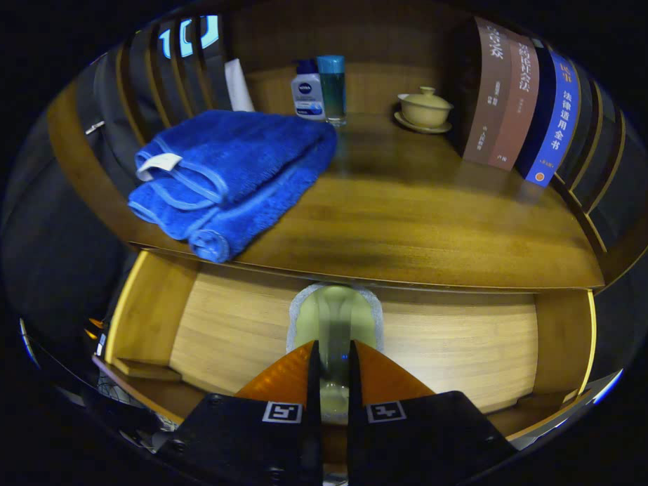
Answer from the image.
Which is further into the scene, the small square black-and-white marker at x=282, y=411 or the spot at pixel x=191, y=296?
spot at pixel x=191, y=296
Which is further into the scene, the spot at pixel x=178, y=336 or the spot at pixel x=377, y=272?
spot at pixel x=178, y=336
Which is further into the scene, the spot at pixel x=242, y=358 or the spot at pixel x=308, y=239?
spot at pixel x=242, y=358
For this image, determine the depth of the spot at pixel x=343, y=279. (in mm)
153
